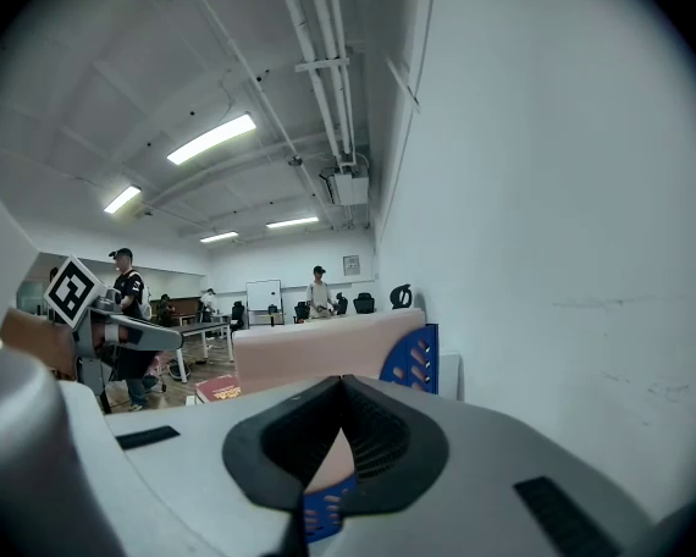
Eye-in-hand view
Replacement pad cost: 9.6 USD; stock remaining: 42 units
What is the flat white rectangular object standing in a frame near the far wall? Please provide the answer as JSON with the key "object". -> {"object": "whiteboard"}
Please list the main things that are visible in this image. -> Visible are a gripper, a pale pink object with a blue perforated part, a black-and-white square marker, people, tables, chairs, a whiteboard, ceiling lights and pipes.
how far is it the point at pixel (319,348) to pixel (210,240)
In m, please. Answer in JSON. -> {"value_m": 6.11}
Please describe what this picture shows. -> A wide-angle view from beside a gripper shows a pale pink object with a perforated blue part in front of it, with several people, tables and chairs in a large white-walled room beyond.
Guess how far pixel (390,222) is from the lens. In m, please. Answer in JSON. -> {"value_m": 2.41}
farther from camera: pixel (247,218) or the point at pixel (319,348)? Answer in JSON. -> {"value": "pixel (247,218)"}
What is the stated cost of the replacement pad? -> The stated cost of the replacement pad is 9.6 USD.
